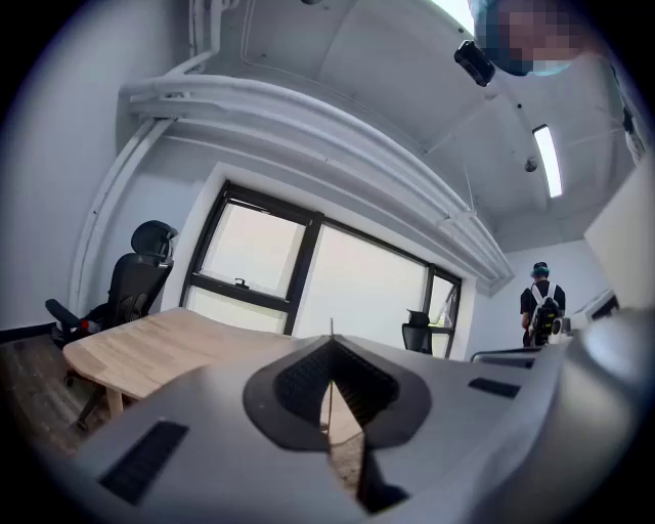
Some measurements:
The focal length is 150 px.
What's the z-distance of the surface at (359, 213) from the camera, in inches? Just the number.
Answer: 48.3
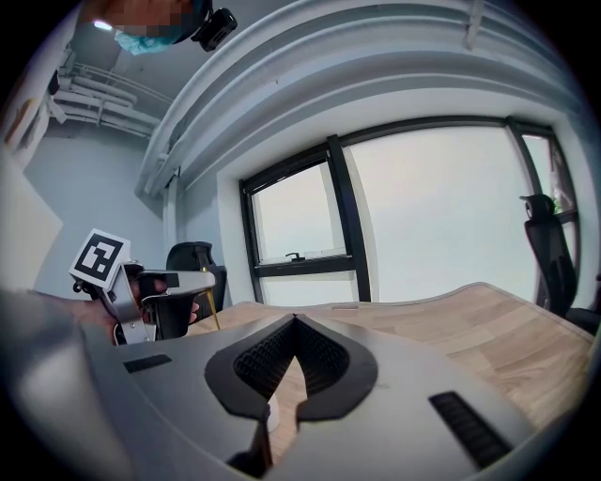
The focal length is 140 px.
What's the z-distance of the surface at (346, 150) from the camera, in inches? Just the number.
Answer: 35.0
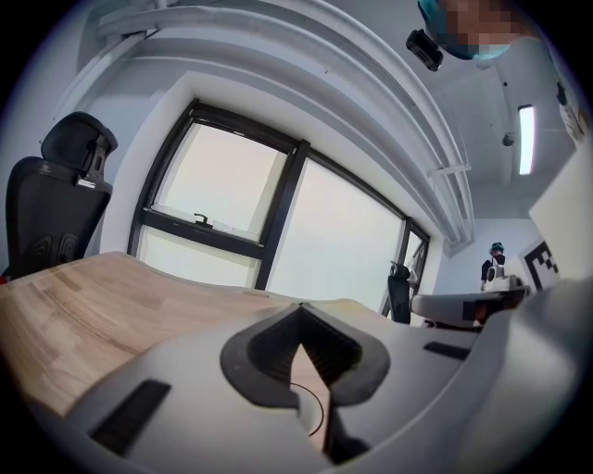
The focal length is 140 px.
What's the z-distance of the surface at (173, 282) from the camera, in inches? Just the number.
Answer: 14.9
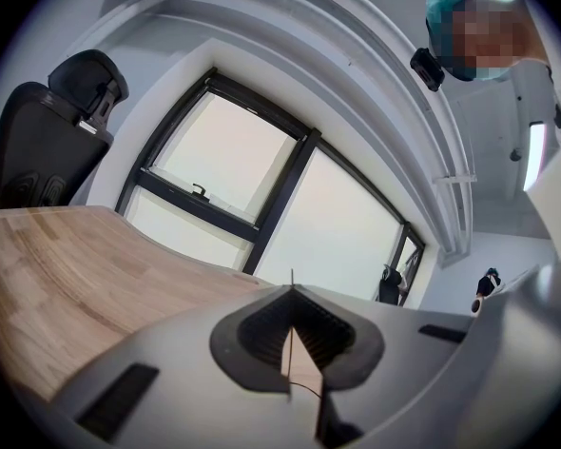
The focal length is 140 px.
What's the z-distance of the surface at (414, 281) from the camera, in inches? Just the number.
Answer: 65.6
